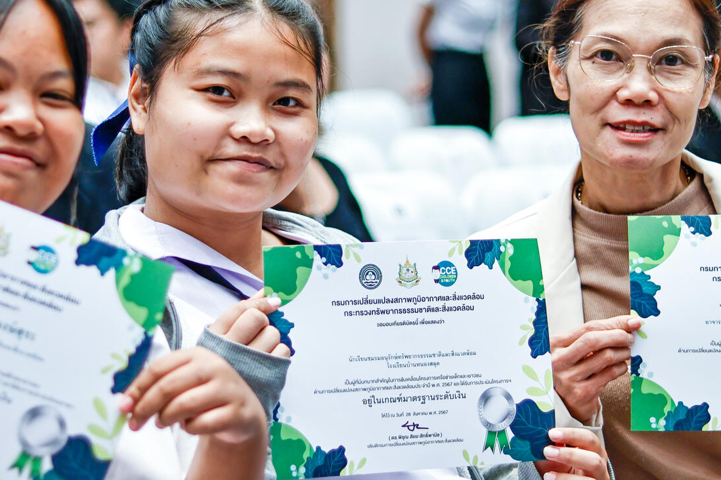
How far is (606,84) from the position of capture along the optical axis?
188 centimetres

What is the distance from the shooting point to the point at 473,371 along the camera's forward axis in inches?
61.1

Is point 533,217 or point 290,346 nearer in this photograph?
point 290,346

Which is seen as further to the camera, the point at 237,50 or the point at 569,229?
the point at 569,229

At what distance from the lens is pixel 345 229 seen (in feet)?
9.07

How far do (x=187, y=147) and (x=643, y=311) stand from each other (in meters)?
0.65

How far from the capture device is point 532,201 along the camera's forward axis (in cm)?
342

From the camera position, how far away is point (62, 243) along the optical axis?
1196 mm

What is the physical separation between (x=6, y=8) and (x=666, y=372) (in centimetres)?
98

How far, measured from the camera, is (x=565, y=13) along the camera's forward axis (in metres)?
2.04

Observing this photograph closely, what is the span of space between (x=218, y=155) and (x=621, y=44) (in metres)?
0.68

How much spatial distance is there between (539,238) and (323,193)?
0.90 meters

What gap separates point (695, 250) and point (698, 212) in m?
0.34

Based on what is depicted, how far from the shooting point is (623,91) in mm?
1857

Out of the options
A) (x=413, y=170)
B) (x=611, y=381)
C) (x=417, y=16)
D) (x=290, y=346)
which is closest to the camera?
(x=290, y=346)

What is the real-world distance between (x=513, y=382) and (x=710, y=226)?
0.36 meters

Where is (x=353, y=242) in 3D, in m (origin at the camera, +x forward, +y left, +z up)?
(1.54, 0.01, 0.00)

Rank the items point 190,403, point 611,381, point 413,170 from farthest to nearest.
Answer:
point 413,170
point 611,381
point 190,403

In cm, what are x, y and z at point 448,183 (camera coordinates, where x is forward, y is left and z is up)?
(412, -29, 19)

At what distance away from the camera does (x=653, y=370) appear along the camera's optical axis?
1.68 meters

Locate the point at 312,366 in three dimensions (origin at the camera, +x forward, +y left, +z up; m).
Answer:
(1.49, 0.06, -0.15)

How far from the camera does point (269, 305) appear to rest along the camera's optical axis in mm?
1448

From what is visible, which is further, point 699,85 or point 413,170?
point 413,170
